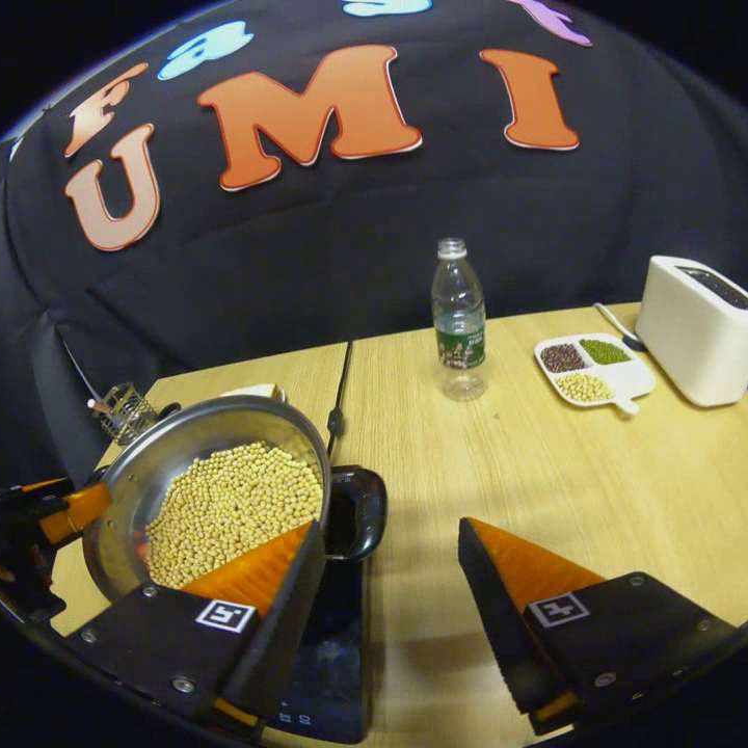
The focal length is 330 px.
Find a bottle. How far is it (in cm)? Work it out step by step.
Location: (454, 292)
Edges: (433, 319), (484, 319)
Span in the image = 484 - 433 = 51 px
Physical span ≈ 5.7 cm
Depth = focal length * physical span / span in the image = 330 * 5.7 / 51 = 36.9 cm
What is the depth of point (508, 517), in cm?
28.2
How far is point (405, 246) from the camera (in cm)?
54.7
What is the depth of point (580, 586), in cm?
7.1
